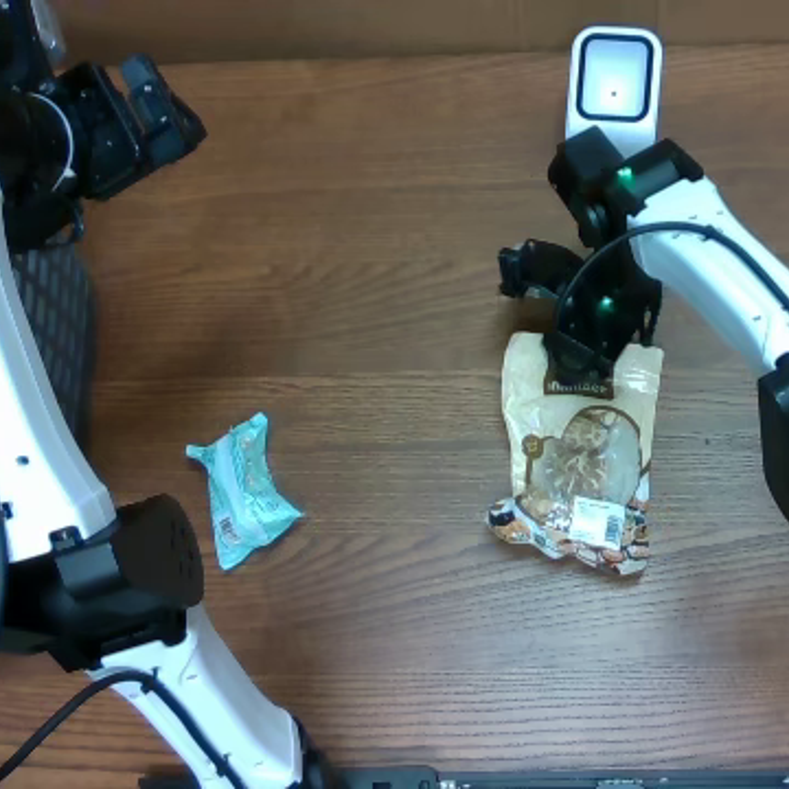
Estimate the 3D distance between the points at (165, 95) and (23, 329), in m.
0.20
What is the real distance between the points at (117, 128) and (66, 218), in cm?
11.4
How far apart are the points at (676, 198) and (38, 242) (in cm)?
41.3
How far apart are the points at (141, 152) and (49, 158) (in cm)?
5.3
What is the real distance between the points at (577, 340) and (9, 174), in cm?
44.9
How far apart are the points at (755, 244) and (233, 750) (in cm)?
45.8
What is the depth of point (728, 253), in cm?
63.5
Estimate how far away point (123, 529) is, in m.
0.46
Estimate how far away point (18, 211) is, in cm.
60.1
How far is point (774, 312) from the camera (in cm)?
59.6
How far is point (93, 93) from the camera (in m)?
0.58
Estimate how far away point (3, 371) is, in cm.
43.7
